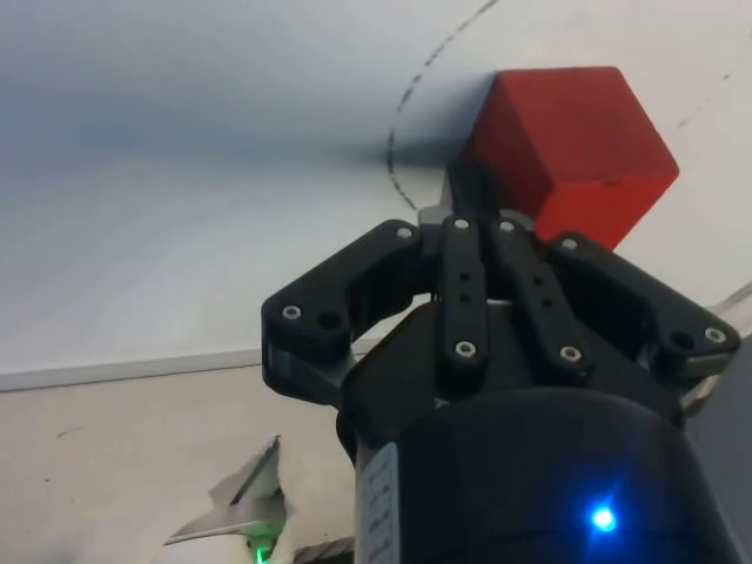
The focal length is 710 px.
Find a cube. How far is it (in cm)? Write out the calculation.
Pixel: (571, 135)
Opposite edges: (495, 78), (645, 213)
Size in the image = √((645 - 495)² + (213 - 78)²) = 202 px
Real size ≈ 7.0 cm
Depth = focal length × real size / size in the image = 710 × 7.0 / 202 = 24.6 cm
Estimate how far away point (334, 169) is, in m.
0.272
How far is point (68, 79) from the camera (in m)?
0.206
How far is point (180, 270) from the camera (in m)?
0.304
